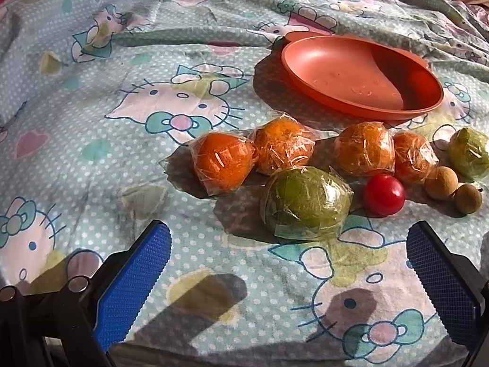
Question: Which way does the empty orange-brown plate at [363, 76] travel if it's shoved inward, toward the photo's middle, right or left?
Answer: left

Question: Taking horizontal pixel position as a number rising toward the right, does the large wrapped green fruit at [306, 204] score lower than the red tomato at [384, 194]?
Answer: yes

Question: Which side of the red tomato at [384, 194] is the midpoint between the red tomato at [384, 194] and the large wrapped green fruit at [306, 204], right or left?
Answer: left

